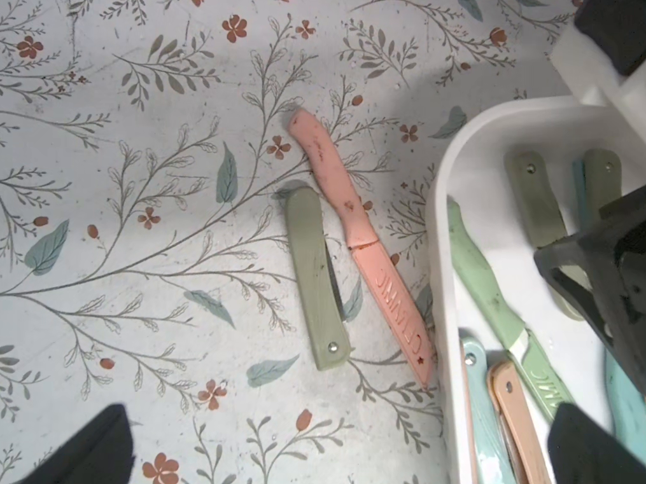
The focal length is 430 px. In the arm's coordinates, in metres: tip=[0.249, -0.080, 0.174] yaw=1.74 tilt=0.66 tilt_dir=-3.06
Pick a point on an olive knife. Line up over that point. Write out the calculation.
Olive knife: at (314, 278)
Where the gripper would land: (319, 329)
Gap right in the image ≈ -0.004 m
Gap up in the image ≈ 0.027 m
Image right, in the arm's axes = (cos(yaw), sin(yaw)) = (cos(1.74), sin(1.74)) = (-0.168, 0.986)
Image up, in the arm's axes = (-sin(yaw), cos(yaw)) = (-0.986, -0.168)
Move = gap right × image right + gap up × image up = -0.004 × (-0.168, 0.986) + 0.027 × (-0.986, -0.168) = (-0.026, -0.008) m
New position = tip + move = (0.249, -0.080) + (-0.026, -0.008) = (0.223, -0.088) m
Distance to move = √((-0.026)² + (-0.008)²) = 0.027 m
Already lined up (within 0.02 m)? 0.027 ≥ 0.02, so no
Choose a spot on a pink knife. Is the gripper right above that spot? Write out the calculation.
Pink knife: at (349, 224)
Where the gripper would land: (319, 329)
Gap right in the image ≈ 0.017 m
Gap up in the image ≈ 0.056 m
Image right, in the arm's axes = (cos(yaw), sin(yaw)) = (cos(1.74), sin(1.74)) = (-0.168, 0.986)
Image up, in the arm's axes = (-sin(yaw), cos(yaw)) = (-0.986, -0.168)
Move = gap right × image right + gap up × image up = 0.017 × (-0.168, 0.986) + 0.056 × (-0.986, -0.168) = (-0.058, 0.007) m
New position = tip + move = (0.249, -0.080) + (-0.058, 0.007) = (0.191, -0.073) m
Distance to move = √((-0.058)² + 0.007²) = 0.058 m
Lined up (within 0.02 m)? 0.058 ≥ 0.02, so no
